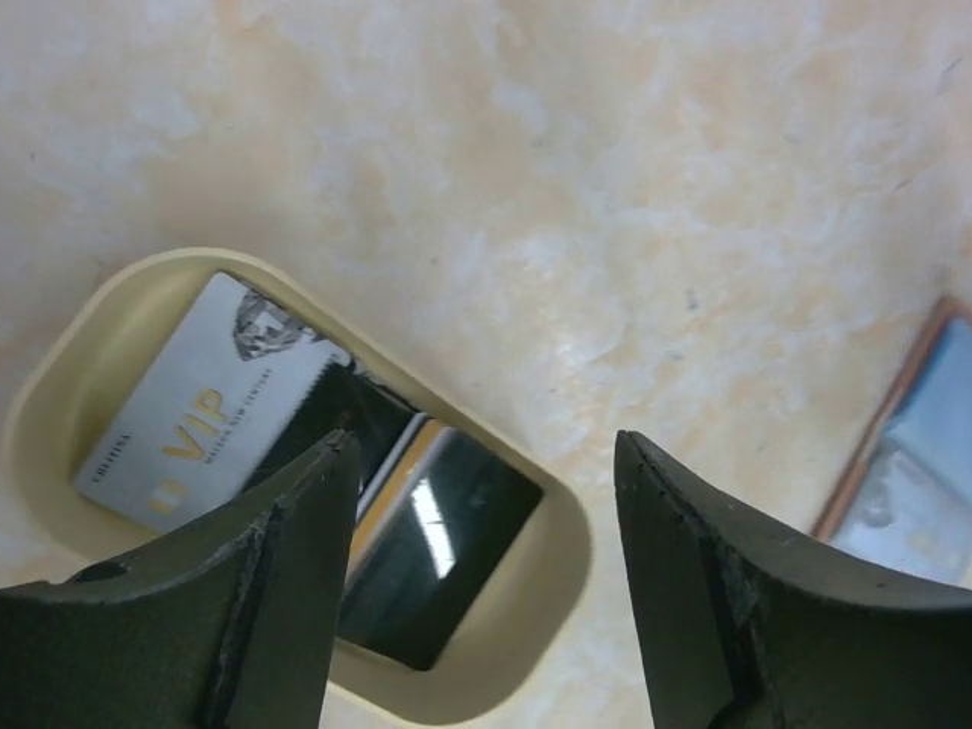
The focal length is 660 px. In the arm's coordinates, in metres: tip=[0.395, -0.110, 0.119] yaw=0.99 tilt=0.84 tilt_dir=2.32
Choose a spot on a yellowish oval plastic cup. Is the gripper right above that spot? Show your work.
Yellowish oval plastic cup: at (61, 395)
Going straight down, the gripper lands at: (414, 398)
Offset right in the image: about -0.118 m
Offset up in the image: about 0.005 m
Image right, in the arm's axes = (cos(yaw), sin(yaw)) = (cos(0.99), sin(0.99)) = (0.549, 0.836)
Image up, in the arm's axes = (-sin(yaw), cos(yaw)) = (-0.836, 0.549)
Move = offset right * image right + offset up * image up = -0.118 * (0.549, 0.836) + 0.005 * (-0.836, 0.549) = (-0.069, -0.096) m
Goal = tip + move = (0.395, -0.110) + (-0.069, -0.096) = (0.326, -0.206) m
Length of the move = sqrt((-0.069)^2 + (-0.096)^2) = 0.118 m
Lined up (within 0.02 m)? 0.118 >= 0.02, so no
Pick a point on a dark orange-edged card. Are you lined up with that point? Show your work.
Dark orange-edged card: at (454, 532)
Going straight down, the gripper lands at: (414, 398)
Offset right in the image: about 0.015 m
Offset up in the image: about -0.051 m
Image right, in the arm's axes = (cos(yaw), sin(yaw)) = (cos(0.99), sin(0.99)) = (0.549, 0.836)
Image up, in the arm's axes = (-sin(yaw), cos(yaw)) = (-0.836, 0.549)
Move = offset right * image right + offset up * image up = 0.015 * (0.549, 0.836) + (-0.051) * (-0.836, 0.549) = (0.051, -0.015) m
Goal = tip + move = (0.395, -0.110) + (0.051, -0.015) = (0.446, -0.125) m
Length of the move = sqrt(0.051^2 + (-0.015)^2) = 0.053 m
Lined up (within 0.02 m)? 0.053 >= 0.02, so no
